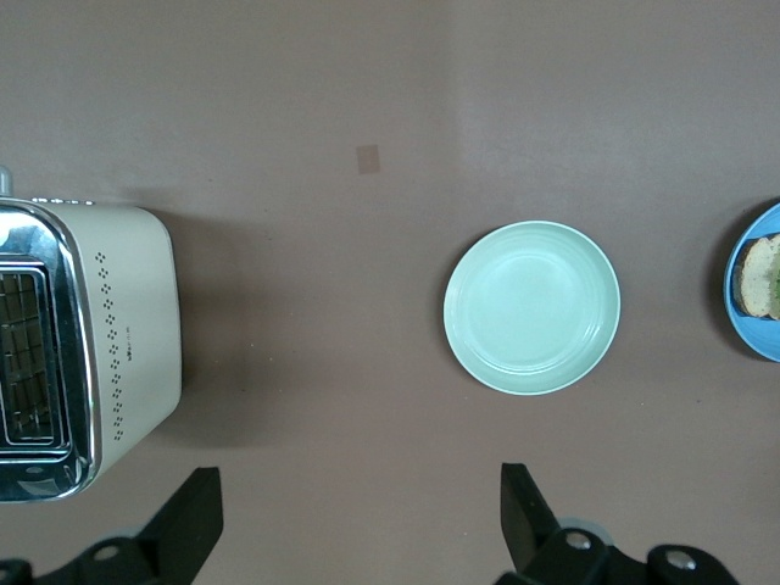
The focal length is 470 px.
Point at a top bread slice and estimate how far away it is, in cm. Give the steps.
Location: (757, 271)
Opposite edges: (756, 240), (756, 316)
Span in pixels = 316 - 240 = 76 px
Real span ≈ 8.6 cm
Depth = focal length * real span / span in pixels = 470 * 8.6 / 76 = 53.2 cm
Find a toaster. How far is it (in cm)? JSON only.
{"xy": [90, 338], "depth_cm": 37.4}
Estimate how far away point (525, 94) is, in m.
0.511
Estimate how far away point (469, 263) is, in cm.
52.4
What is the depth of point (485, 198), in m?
0.528
